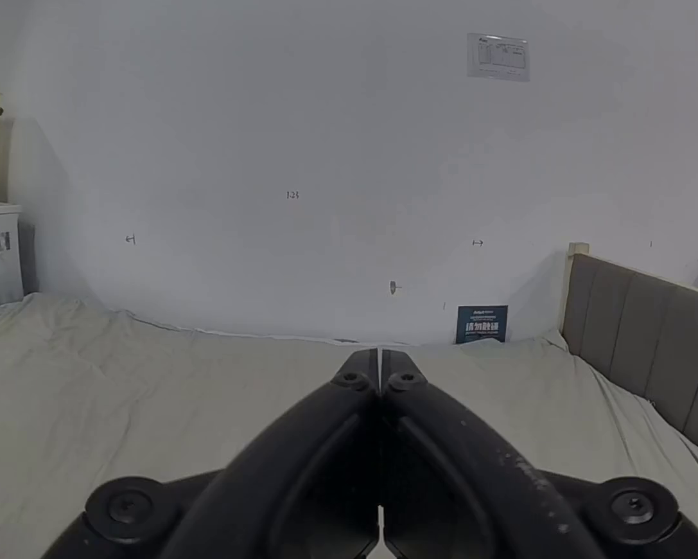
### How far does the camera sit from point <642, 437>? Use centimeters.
52.2 cm from the camera.

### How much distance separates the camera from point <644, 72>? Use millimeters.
It's 939 mm away.

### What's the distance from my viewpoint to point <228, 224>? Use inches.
It's roughly 47.3 in from the lens.

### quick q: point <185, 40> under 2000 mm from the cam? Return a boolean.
true

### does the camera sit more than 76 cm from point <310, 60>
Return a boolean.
true

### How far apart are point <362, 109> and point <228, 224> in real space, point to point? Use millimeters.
Approximately 594 mm.

